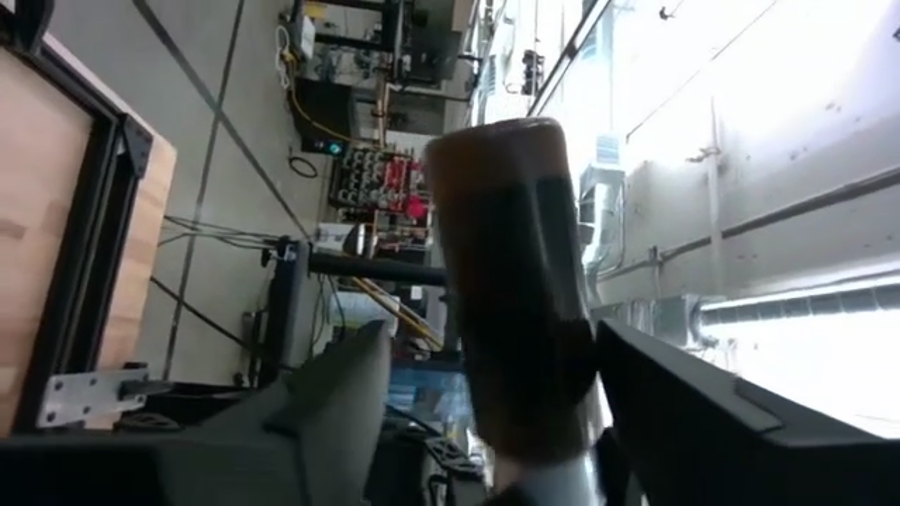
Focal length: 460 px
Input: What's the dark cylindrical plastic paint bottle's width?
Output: 1.1 in
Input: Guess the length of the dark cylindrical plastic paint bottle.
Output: 2.8 in
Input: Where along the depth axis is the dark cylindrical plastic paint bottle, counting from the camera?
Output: 3.7 in
